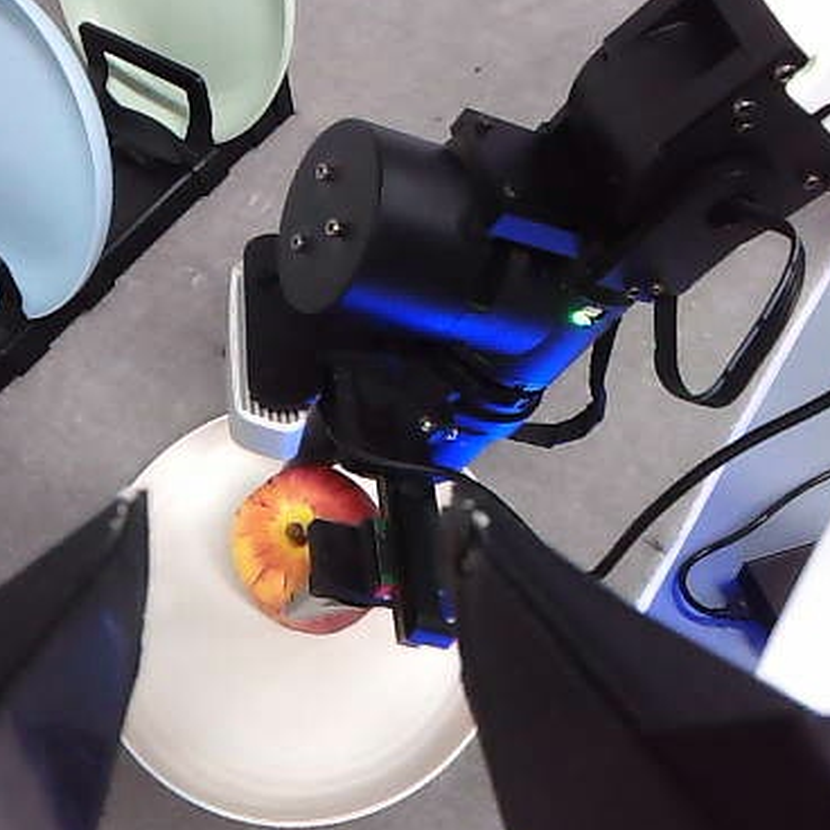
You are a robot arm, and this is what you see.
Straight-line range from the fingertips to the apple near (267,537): 0.329 m.
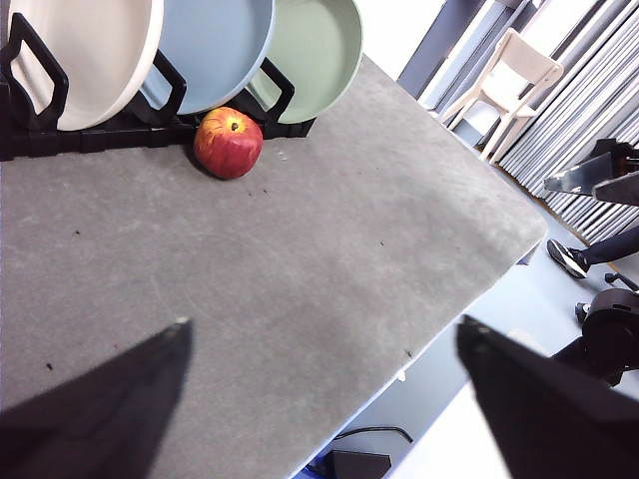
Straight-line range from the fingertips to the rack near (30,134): 0.388 m.
